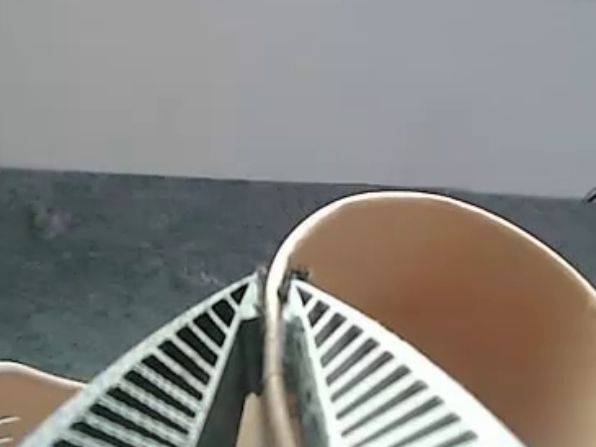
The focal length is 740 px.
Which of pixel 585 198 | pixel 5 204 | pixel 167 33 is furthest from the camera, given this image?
pixel 585 198

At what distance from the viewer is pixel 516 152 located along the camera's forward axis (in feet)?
1.955

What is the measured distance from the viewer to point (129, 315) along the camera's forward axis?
0.424 metres

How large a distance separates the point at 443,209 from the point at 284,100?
1.004ft

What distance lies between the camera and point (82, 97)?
1.380 feet

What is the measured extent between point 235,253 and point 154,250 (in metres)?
0.055

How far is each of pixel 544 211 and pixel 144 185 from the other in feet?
1.200

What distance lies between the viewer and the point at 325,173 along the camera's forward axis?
0.550 meters

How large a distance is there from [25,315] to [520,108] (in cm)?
37.1

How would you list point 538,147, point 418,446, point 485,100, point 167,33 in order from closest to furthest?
point 418,446, point 167,33, point 485,100, point 538,147

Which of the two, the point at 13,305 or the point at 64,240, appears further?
the point at 64,240

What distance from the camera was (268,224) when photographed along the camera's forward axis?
51.4 cm

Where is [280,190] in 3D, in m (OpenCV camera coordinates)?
(-0.013, -0.025, 0.540)

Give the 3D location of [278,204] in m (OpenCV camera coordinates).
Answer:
(-0.014, -0.014, 0.529)

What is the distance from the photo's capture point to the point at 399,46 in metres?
0.457

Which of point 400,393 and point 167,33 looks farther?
point 167,33

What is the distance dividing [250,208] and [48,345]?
6.88 inches

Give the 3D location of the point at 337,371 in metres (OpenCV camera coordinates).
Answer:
(0.006, 0.021, 0.106)

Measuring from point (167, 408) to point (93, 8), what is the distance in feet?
1.033

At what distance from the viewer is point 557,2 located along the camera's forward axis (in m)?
0.458

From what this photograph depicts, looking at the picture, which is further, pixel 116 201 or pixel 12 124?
pixel 116 201

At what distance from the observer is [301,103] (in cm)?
47.7

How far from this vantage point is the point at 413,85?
1.620ft
